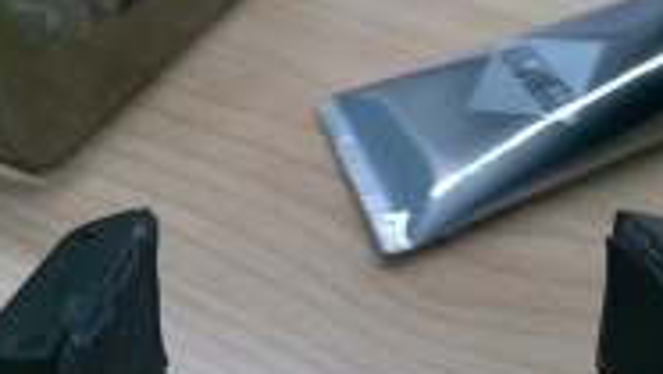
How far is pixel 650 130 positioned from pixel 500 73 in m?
0.041

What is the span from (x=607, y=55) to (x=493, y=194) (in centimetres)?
4.9

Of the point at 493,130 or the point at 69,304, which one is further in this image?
the point at 493,130

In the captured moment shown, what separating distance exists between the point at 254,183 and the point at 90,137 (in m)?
0.049

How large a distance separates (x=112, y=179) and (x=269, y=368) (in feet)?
0.249

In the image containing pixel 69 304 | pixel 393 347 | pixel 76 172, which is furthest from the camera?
pixel 76 172

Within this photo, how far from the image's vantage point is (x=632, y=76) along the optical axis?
201 mm

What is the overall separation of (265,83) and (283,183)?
42mm

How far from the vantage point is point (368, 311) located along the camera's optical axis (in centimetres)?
18.7

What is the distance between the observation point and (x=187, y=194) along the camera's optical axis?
0.213 meters

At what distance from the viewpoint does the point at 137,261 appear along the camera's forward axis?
8.9 centimetres

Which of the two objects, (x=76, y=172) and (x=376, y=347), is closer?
(x=376, y=347)

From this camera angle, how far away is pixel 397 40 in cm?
25.1

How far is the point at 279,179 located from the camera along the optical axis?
21.5 centimetres

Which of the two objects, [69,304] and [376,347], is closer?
[69,304]

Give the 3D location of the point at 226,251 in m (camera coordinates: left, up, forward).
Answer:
(0.027, -0.017, 0.200)

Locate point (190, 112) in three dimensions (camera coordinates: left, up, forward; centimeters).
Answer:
(4.3, 2.2, 23.3)

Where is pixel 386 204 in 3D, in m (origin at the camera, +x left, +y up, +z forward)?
(-0.014, -0.005, 0.198)

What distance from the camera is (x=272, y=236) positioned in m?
0.202

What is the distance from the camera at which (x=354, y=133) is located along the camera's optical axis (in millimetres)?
214

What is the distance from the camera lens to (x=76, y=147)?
216 mm

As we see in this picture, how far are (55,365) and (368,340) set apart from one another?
0.397ft

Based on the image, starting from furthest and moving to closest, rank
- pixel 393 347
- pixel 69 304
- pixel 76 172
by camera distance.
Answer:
1. pixel 76 172
2. pixel 393 347
3. pixel 69 304
